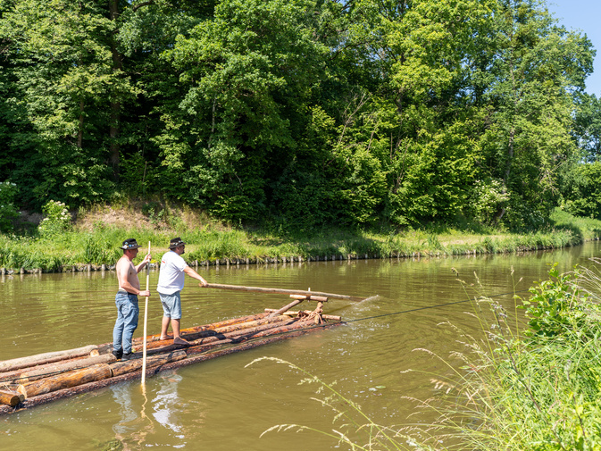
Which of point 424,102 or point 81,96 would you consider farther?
point 424,102

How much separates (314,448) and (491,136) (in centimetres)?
3537

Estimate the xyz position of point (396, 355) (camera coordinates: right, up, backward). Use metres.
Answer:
(1.72, -2.35, -9.44)

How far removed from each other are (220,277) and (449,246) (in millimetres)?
16434

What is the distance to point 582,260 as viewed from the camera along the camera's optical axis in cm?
2585

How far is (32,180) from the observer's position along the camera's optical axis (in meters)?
23.2

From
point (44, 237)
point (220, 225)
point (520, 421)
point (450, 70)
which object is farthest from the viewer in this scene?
point (450, 70)

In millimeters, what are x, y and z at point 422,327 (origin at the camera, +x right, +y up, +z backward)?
(2725, -2268, -11651)

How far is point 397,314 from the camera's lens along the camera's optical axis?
514 inches

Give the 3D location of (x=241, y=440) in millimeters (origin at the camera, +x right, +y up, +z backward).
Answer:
(-669, -2438, -5911)

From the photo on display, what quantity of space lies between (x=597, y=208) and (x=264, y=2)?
43408mm

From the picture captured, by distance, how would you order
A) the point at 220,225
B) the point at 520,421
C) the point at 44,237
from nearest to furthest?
the point at 520,421 → the point at 44,237 → the point at 220,225

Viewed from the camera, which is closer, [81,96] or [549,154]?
[81,96]

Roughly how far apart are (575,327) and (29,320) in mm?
10699

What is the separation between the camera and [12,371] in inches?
274

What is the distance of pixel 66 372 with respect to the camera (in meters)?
7.05

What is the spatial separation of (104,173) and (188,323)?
16.0 meters

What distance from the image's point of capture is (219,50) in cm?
2284

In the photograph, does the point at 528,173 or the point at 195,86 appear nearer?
the point at 195,86

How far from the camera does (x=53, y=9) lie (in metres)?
23.3

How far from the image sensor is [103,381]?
726cm

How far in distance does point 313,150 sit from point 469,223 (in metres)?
13.1

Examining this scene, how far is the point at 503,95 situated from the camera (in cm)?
3815
